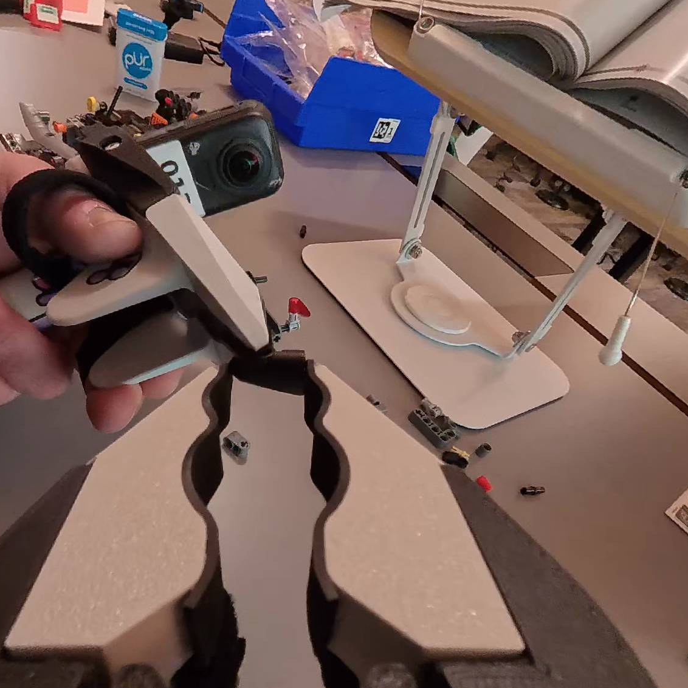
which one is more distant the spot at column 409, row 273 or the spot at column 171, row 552 the spot at column 409, row 273
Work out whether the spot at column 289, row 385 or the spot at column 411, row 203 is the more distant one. the spot at column 411, row 203
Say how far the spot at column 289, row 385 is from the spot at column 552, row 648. ~93 mm
